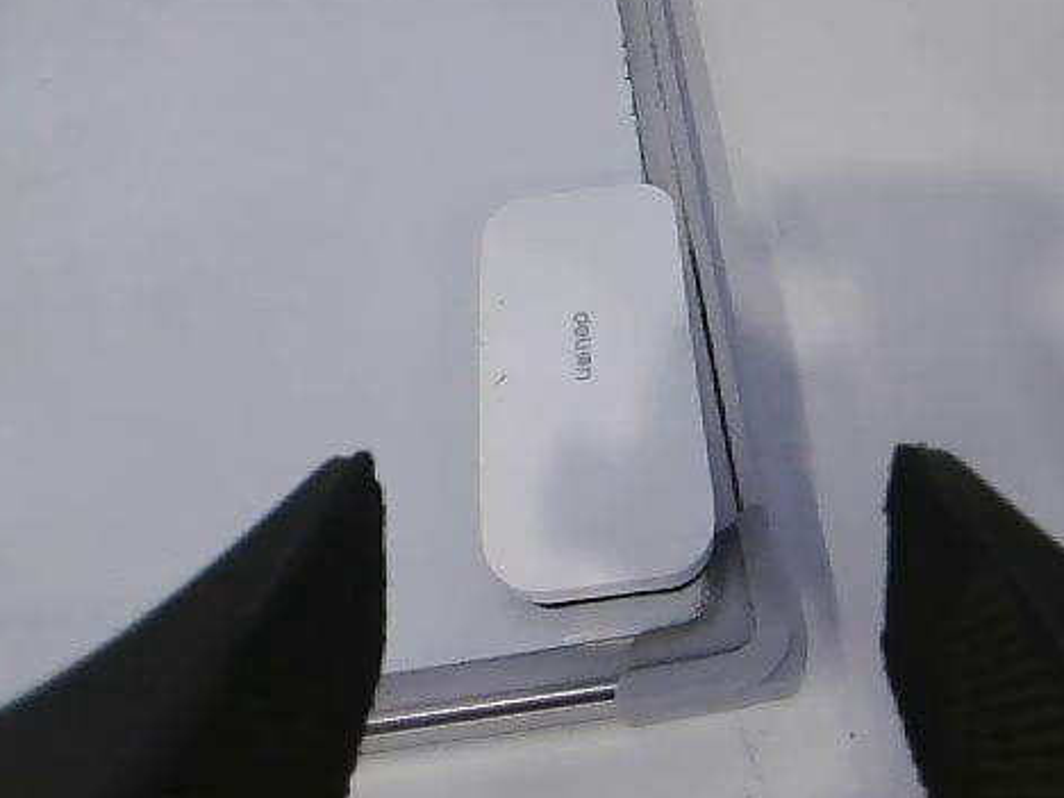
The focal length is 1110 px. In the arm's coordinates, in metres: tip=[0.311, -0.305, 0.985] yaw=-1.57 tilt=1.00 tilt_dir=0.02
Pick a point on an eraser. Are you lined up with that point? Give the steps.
Eraser: at (592, 392)
Going straight down, the gripper lands at: (643, 786)
Error right in the picture: about -0.011 m
Error up in the picture: about 0.091 m
Picture right, in the arm's axes = (cos(yaw), sin(yaw)) = (cos(-1.57), sin(-1.57)) = (0.001, -1.000)
Picture up, in the arm's axes = (-sin(yaw), cos(yaw)) = (1.000, 0.001)
Move = error right * picture right + error up * picture up = -0.011 * (0.001, -1.000) + 0.091 * (1.000, 0.001) = (0.091, 0.011) m
New position = tip + move = (0.311, -0.305) + (0.091, 0.011) = (0.402, -0.294) m
Distance to move = sqrt(0.091^2 + 0.011^2) = 0.092 m
Lined up (within 0.02 m)? 0.092 >= 0.02, so no
